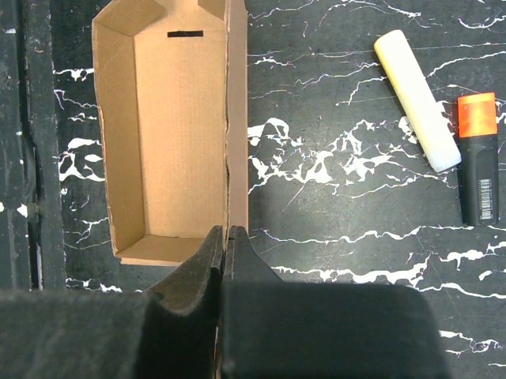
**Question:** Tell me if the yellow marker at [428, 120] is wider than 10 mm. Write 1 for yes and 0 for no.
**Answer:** 1

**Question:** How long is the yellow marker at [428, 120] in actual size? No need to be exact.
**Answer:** 118 mm

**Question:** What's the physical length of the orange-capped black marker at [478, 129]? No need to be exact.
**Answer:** 104 mm

